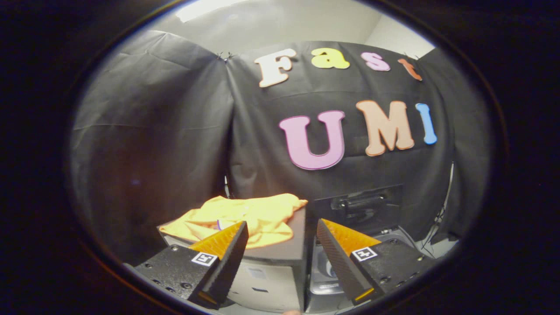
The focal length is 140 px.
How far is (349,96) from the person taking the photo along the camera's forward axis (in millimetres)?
627

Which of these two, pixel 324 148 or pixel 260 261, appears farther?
pixel 324 148

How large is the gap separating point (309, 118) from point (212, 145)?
1.672 ft

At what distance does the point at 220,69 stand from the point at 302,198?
1.088 m

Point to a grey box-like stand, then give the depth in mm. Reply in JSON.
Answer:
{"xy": [271, 257], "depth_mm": 183}

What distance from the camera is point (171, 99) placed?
1.433ft

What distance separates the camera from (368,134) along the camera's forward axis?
61.6 centimetres

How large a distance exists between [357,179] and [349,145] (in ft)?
0.646

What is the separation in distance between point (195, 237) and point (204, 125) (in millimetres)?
592

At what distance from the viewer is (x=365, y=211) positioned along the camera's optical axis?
0.421m

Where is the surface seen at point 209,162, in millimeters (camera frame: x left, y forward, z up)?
(354, 624, 6)

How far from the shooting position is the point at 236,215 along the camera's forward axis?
1.118ft

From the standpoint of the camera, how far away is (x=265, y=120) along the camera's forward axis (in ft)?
2.420

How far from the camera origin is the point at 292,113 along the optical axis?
70.0cm

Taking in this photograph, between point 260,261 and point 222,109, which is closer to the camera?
point 260,261

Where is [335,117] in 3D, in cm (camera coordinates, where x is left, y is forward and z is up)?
(-25.5, 63.9, 25.7)

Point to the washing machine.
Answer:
(326, 280)

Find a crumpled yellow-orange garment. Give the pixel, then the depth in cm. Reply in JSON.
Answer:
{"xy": [245, 216], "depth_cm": 32.6}

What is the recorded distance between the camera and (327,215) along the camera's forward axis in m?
0.450

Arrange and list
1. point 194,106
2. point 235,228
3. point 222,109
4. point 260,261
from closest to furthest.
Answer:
1. point 235,228
2. point 260,261
3. point 194,106
4. point 222,109
